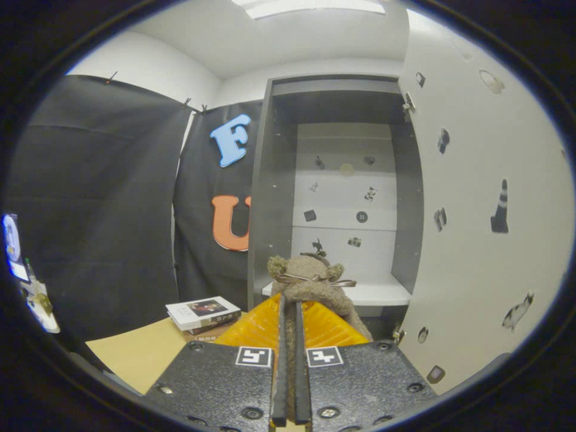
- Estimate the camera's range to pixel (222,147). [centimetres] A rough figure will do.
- Approximately 101 centimetres.
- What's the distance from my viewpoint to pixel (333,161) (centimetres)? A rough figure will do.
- Approximately 65 centimetres.
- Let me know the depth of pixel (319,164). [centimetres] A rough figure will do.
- Approximately 67 centimetres.
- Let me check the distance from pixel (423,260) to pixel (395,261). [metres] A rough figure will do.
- Approximately 0.25 metres.
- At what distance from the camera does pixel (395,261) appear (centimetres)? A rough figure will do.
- Approximately 53 centimetres.
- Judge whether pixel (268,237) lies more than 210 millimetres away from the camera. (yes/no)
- Yes.
